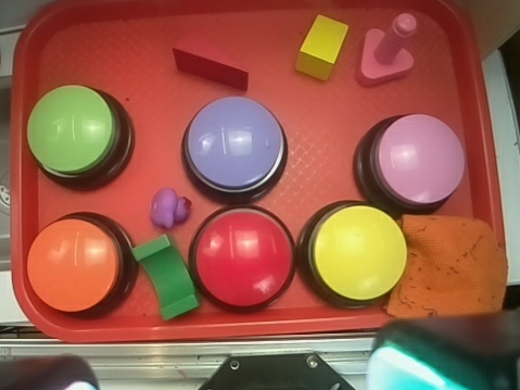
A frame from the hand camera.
- Any idea how far the yellow block located at x=324, y=47 is from the yellow button located at x=357, y=252?
- 17.0 cm
- Teleop here, how wide is the yellow block so I can set the jaws?
- 2.9 cm
- Tell me how far it is between the red tray located at x=260, y=7 and the dark red wedge located at x=210, y=64.
- 8.3 cm
